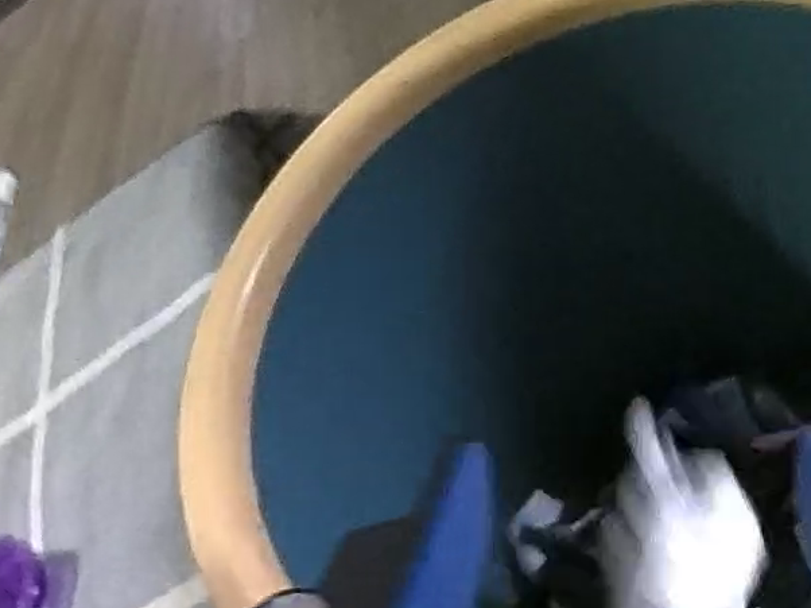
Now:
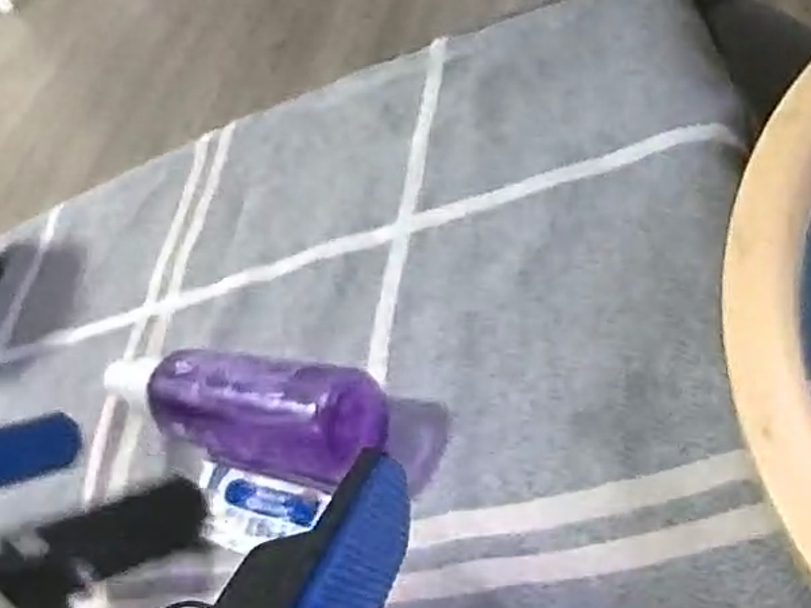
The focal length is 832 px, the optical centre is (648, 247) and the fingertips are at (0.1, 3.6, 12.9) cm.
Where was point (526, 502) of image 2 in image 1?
out of view
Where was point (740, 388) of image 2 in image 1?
[192, 529]
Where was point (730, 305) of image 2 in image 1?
[184, 461]
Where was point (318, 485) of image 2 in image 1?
out of view
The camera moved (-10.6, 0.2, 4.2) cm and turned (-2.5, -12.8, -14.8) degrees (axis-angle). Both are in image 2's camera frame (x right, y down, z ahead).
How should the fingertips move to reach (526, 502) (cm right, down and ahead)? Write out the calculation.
Match in image 1: out of view, so can't triangulate
Depth ~ 20.3 cm
Right of the camera ~ -3.1 cm
Down from the camera ~ 6.5 cm
Offset = (right, down, depth) - fingertips = (-3.1, 6.5, 20.3) - (0.1, 3.6, 12.9) = (-3.2, 2.9, 7.4) cm
If I closed now, would that point be between the fingertips? no
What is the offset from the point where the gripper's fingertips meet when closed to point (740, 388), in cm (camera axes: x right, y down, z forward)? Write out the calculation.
Match in image 1: (192, 529)
Lens distortion: too large to triangulate
Depth ~ 16.9 cm
Right of the camera = (x - centre x) * depth / focal length = (740 - 648) * 16.9 / 832 = 1.9 cm
Down from the camera = (y - centre y) * depth / focal length = (388 - 247) * 16.9 / 832 = 2.9 cm
Offset = (right, down, depth) - fingertips = (1.9, 2.9, 16.9) - (0.1, 3.6, 12.9) = (1.8, -0.7, 4.0) cm
If I closed now, would that point be between the fingertips? no
